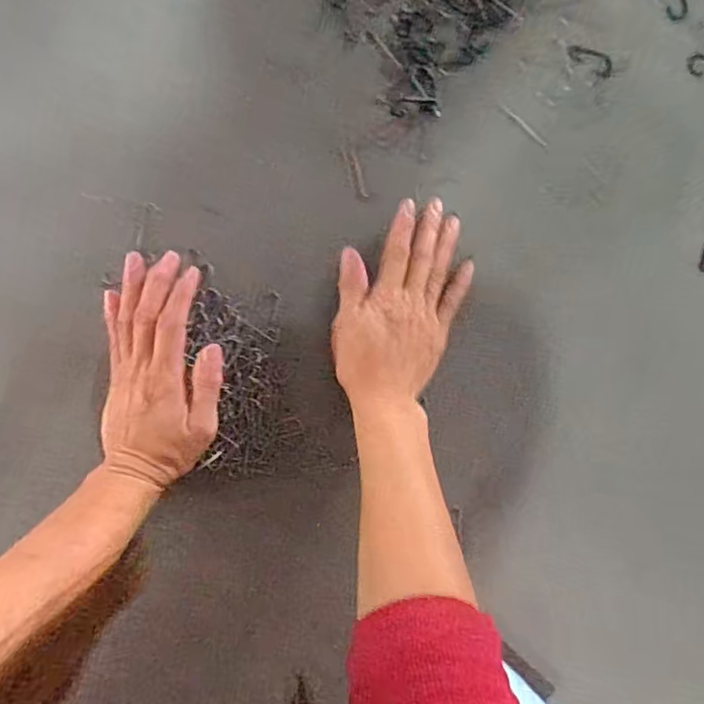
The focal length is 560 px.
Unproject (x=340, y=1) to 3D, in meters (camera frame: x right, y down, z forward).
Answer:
(-0.009, -0.263, 0.423)

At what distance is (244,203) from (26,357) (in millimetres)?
195

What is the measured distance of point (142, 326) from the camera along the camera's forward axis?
0.370 meters

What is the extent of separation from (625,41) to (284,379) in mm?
383

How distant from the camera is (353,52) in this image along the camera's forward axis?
16.78 inches

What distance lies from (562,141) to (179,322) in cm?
32.4

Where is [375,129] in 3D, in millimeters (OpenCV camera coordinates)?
(18, -169, 428)

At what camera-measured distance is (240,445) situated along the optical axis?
1.353 feet

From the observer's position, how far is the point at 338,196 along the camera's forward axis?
16.73 inches

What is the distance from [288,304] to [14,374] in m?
0.206

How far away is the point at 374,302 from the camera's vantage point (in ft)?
1.298

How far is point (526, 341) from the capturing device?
1.515 feet

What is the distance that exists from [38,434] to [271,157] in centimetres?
26.4

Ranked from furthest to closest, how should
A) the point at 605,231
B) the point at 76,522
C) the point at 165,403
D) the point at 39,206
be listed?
1. the point at 605,231
2. the point at 39,206
3. the point at 165,403
4. the point at 76,522

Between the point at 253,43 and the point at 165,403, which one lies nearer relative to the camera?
the point at 165,403

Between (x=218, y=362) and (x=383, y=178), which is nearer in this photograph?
(x=218, y=362)

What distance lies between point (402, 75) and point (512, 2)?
10.4cm

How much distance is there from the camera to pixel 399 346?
0.393m

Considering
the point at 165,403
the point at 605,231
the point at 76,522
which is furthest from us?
the point at 605,231

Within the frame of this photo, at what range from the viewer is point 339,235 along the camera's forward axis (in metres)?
0.422

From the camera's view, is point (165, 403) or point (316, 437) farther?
point (316, 437)

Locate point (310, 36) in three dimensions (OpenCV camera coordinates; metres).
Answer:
(-0.031, -0.238, 0.425)

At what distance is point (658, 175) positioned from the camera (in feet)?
1.476
